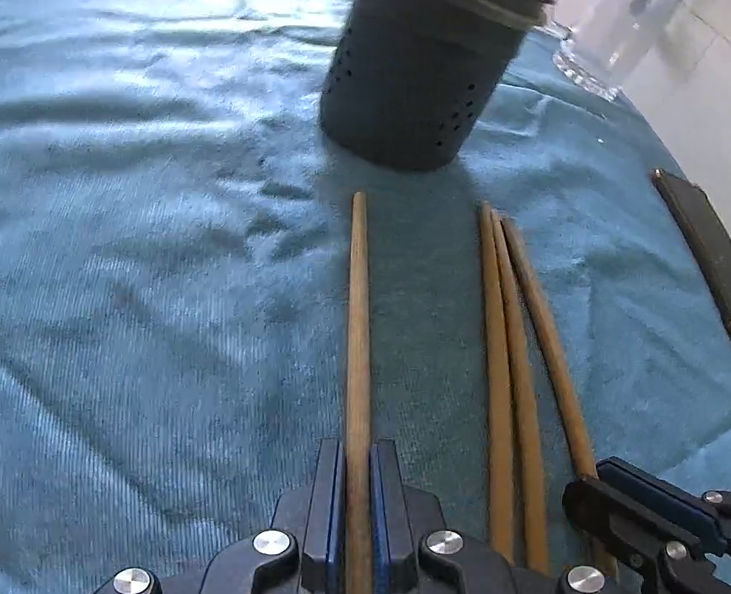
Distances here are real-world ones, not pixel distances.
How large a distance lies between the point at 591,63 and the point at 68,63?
0.446 meters

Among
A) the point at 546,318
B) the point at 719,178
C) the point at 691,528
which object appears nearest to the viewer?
the point at 691,528

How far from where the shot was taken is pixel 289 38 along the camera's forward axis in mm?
255

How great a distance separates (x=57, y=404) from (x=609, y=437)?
0.201 metres

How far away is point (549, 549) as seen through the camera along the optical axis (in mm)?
128

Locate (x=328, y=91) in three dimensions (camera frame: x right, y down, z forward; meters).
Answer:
(-0.017, -0.097, 0.197)

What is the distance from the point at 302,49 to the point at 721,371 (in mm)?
326

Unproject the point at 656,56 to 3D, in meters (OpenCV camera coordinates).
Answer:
(0.425, -0.366, 0.498)

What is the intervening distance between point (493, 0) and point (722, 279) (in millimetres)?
273

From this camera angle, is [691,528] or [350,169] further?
[350,169]

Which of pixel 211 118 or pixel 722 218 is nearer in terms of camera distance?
pixel 211 118

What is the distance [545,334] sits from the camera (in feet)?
0.569

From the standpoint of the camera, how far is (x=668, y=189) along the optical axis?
0.307 meters

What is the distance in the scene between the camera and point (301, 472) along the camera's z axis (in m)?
0.121

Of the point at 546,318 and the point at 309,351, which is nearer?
the point at 309,351

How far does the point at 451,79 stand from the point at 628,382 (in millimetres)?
153

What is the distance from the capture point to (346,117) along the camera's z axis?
0.193m

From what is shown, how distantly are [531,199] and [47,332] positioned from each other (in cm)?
23.0

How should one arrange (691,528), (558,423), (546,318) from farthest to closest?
1. (546,318)
2. (558,423)
3. (691,528)

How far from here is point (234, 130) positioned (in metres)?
0.190

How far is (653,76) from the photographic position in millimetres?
512

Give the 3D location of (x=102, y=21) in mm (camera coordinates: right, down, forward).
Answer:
(-171, -188, 223)

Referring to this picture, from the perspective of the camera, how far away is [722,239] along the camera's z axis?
0.298m
